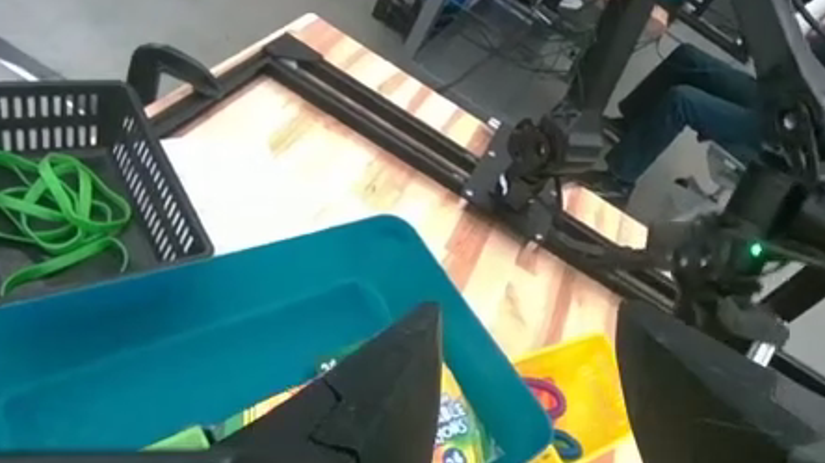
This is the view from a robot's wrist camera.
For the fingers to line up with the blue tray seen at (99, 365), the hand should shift 221 millimeters left.
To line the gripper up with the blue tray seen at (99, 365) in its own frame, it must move 132 millimeters down.
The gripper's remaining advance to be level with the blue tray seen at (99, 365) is 184 millimeters.
